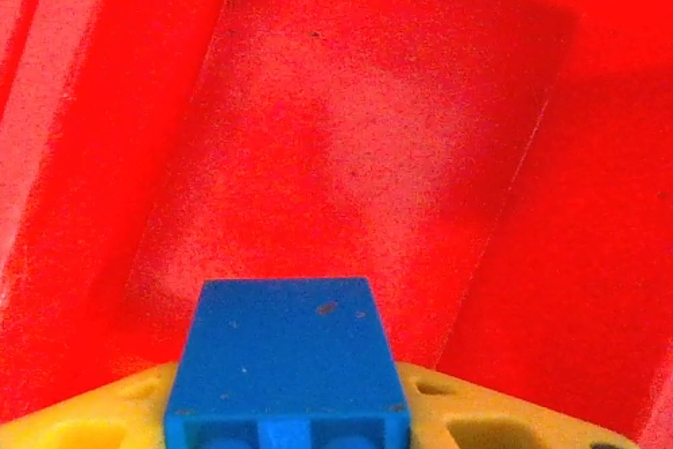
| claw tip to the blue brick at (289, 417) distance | 3 centimeters. |
